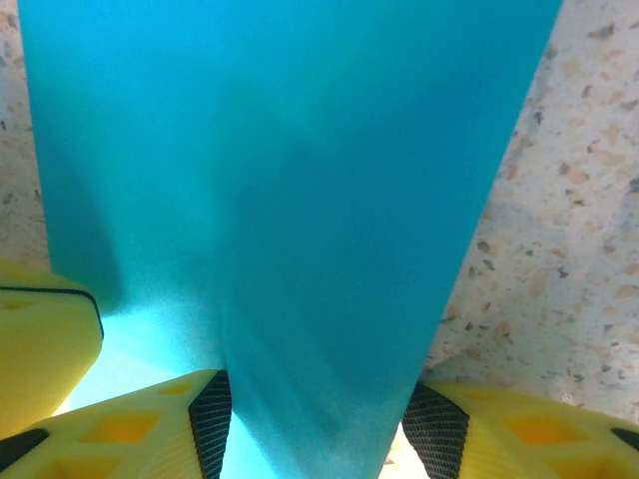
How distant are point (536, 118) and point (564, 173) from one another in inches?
0.41

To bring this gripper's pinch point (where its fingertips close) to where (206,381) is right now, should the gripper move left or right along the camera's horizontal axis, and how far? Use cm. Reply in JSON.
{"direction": "left", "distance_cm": 2.5}

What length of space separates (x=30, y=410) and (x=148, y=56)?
0.07 metres

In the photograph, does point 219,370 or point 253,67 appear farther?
point 219,370

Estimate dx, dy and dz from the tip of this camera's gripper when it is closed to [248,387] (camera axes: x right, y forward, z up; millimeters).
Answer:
(-19, 3, -1)

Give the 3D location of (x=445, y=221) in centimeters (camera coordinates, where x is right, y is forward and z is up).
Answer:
(2.2, 7.0, 0.4)

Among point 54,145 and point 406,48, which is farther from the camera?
point 54,145

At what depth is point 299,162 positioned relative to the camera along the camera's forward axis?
2.80 inches

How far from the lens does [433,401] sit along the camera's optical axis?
81 mm

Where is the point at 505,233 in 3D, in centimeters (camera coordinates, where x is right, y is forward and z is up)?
(3.3, 7.0, 0.2)

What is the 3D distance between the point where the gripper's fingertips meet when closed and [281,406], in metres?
0.01

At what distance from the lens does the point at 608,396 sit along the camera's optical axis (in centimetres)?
7.8

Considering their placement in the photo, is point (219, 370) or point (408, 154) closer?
point (408, 154)

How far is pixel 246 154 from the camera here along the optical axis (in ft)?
0.24

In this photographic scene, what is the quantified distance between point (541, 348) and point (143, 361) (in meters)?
0.09

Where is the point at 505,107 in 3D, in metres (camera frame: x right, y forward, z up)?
(0.029, 0.061, 0.022)

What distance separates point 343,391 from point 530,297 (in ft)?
0.15

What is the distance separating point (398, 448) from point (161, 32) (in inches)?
4.04

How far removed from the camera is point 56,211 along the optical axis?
0.09 m

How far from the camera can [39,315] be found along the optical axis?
0.232 ft

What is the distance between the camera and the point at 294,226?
3.00 inches

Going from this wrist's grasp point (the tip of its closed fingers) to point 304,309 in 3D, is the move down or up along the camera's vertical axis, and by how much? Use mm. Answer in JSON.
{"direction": "up", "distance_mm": 21}

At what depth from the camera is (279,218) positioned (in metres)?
0.08

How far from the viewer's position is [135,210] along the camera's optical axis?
0.272 ft

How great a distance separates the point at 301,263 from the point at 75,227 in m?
0.05
